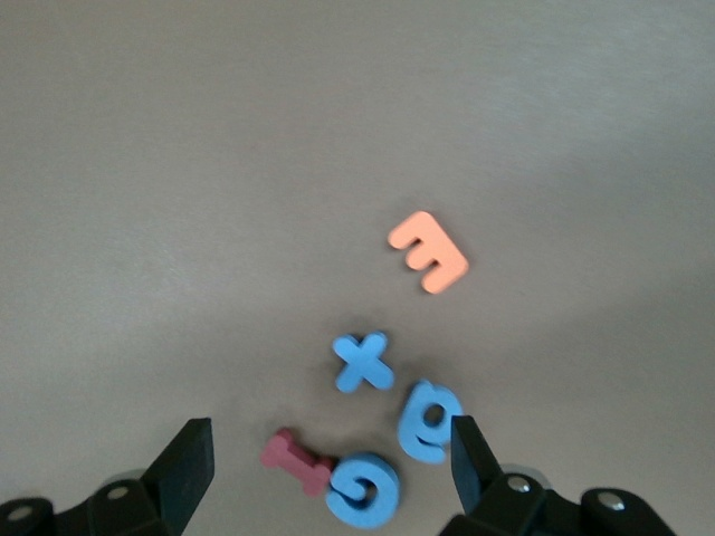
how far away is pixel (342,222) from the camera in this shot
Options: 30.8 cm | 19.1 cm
19.1 cm
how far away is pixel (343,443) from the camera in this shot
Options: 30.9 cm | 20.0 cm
20.0 cm
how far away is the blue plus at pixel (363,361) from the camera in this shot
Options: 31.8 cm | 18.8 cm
18.8 cm
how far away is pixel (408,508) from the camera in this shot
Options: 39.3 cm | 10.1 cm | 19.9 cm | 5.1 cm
19.9 cm
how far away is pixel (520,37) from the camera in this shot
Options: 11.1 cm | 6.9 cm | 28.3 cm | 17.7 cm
17.7 cm
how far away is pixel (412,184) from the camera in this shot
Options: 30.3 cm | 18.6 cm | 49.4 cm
18.6 cm
